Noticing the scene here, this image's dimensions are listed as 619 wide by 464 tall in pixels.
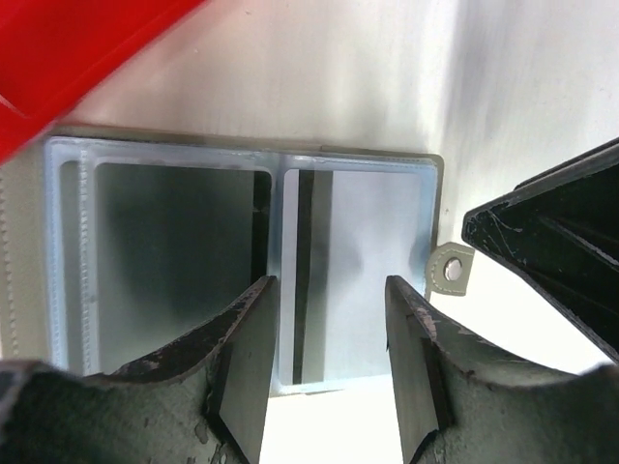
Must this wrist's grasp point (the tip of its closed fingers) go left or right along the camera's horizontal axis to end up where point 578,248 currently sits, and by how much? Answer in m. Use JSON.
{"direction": "right", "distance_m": 0.071}

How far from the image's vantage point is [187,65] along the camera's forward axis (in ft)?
0.456

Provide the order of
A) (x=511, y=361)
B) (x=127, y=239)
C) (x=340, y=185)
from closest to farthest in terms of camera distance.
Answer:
(x=511, y=361)
(x=127, y=239)
(x=340, y=185)

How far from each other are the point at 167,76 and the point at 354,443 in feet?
0.589

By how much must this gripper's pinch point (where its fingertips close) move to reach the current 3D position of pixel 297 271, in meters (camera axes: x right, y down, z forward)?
(-0.012, -0.004, 0.008)

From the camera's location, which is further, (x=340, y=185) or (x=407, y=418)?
(x=340, y=185)

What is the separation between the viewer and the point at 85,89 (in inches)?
4.03

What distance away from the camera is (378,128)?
173 millimetres

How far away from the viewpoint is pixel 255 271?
0.150 m

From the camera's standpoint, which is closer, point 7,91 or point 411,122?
point 7,91

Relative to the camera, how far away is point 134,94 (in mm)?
135

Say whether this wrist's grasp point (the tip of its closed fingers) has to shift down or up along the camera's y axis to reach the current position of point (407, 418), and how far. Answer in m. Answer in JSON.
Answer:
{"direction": "down", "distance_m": 0.027}

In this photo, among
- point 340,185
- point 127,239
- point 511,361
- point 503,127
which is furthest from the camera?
point 503,127

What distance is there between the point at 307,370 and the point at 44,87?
0.418 feet

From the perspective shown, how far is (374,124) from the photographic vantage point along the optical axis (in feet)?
0.564

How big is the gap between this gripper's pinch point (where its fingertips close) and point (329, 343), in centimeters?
3.3

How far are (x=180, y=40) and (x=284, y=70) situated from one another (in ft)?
0.119

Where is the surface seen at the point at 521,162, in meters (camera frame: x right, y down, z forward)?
(0.112, -0.036, 0.212)

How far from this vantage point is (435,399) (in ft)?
0.237

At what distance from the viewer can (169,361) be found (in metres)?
0.078

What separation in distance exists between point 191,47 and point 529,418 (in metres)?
0.139

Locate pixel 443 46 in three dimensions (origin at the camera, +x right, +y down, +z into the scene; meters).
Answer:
(0.059, -0.081, 0.178)

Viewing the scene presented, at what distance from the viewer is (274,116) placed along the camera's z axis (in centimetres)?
15.4

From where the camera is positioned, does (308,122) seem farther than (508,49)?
No

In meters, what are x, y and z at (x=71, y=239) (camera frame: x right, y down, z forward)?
(-0.073, 0.002, 0.132)

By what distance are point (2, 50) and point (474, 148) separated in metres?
0.179
